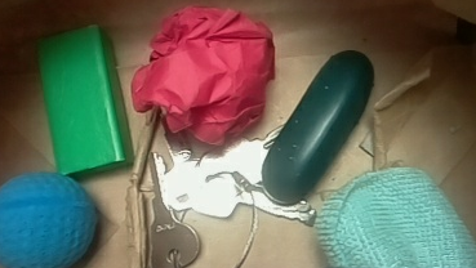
A string stretched from the keys at (217, 192) to the red wad at (208, 74) would measure 5.8cm.
Depth-wise, of the red wad and the keys, the nearer is the red wad.
A grasp on the dark green oblong case requires a jaw opening of about 2.6cm.
